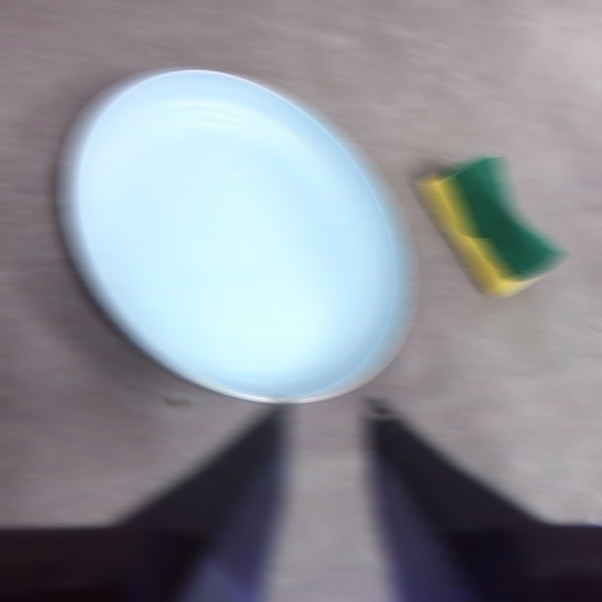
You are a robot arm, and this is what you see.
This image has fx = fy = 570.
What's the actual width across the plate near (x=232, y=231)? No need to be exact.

I'd say 201 mm.

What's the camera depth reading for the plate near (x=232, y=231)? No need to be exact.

I'd estimate 329 mm.

